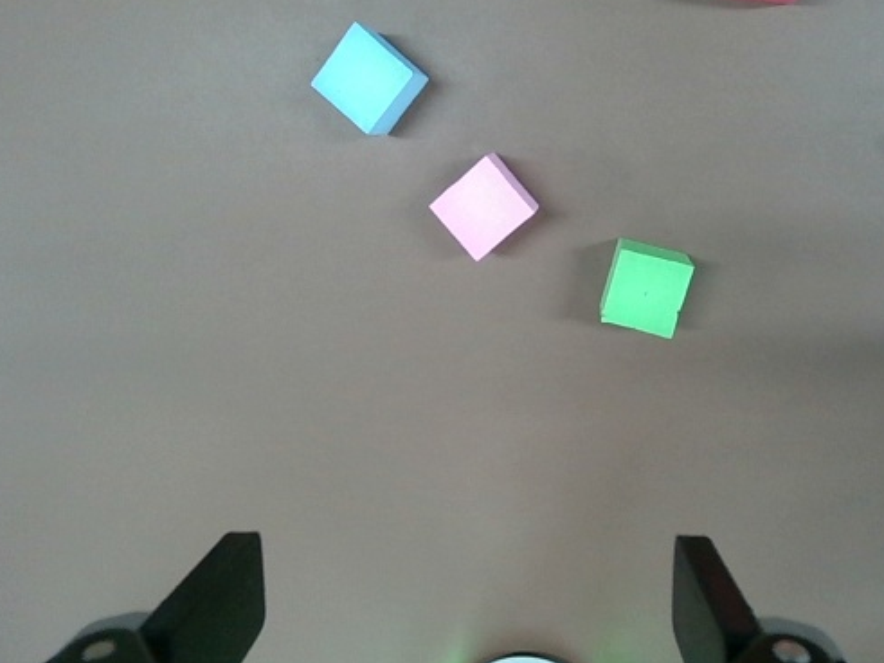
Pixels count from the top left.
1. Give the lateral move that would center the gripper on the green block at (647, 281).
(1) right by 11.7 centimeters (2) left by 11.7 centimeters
1
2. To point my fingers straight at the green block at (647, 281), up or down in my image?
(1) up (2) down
1
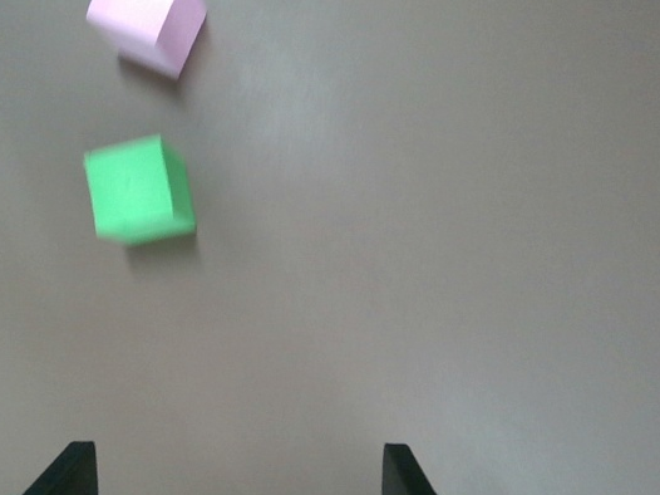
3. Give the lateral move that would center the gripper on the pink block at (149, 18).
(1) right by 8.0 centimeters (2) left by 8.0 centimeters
2
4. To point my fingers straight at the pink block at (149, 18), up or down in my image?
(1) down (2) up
2
